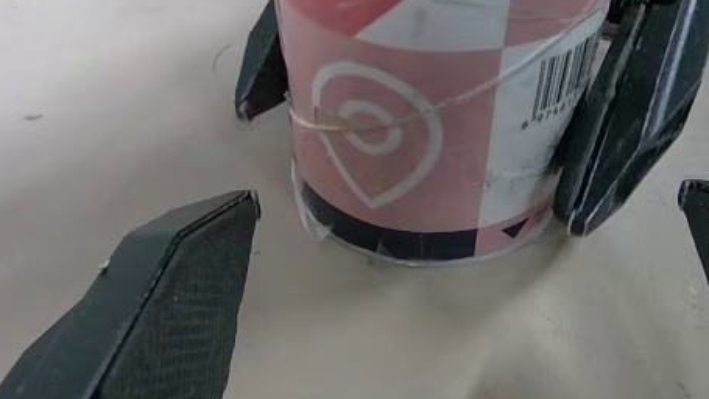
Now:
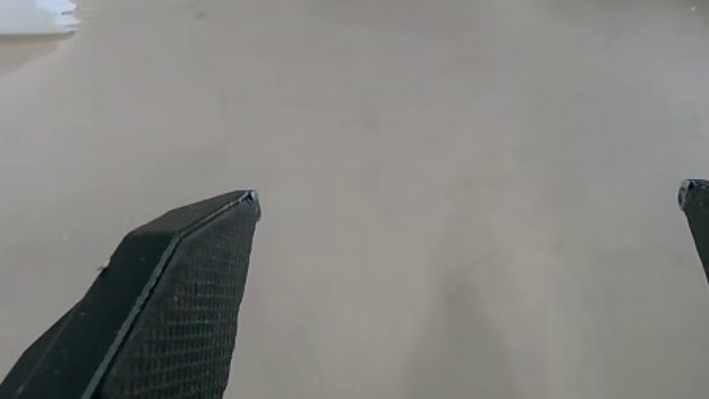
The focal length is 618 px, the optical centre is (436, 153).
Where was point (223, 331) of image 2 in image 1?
on the gripper
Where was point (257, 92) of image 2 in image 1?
out of view
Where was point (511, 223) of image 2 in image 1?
hidden
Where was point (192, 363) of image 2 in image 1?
on the gripper
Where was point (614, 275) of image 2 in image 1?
out of view
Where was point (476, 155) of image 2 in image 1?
hidden
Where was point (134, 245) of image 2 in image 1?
on the gripper
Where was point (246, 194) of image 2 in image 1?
on the gripper
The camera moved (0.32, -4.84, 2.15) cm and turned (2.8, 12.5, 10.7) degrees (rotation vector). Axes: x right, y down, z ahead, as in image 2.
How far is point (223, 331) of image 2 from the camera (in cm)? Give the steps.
Match in image 1: it moves with the camera, so can't triangulate
Depth by eye ~ 8.5 cm
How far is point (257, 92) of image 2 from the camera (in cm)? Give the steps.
Match in image 1: out of view, so can't triangulate
Depth by eye ~ 22.7 cm
